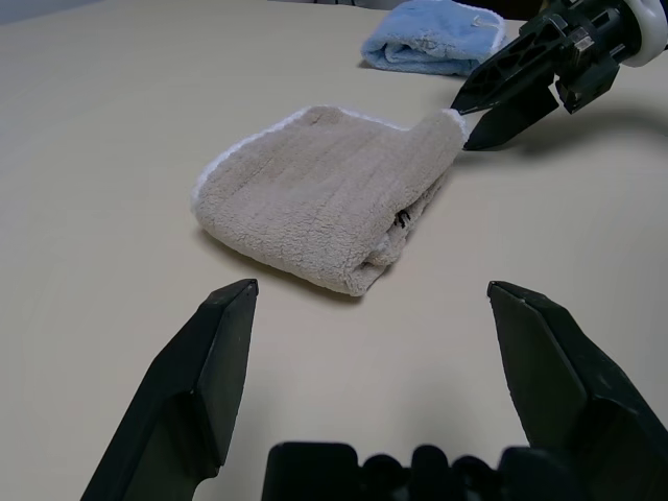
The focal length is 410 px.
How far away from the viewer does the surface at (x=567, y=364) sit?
approx. 8.0 cm
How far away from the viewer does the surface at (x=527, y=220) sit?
approx. 27.8 cm
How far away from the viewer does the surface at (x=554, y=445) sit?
approx. 8.3 cm
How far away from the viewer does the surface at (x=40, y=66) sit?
approx. 62.4 cm
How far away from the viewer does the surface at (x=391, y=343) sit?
approx. 21.1 cm
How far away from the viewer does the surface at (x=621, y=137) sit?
approx. 35.8 cm
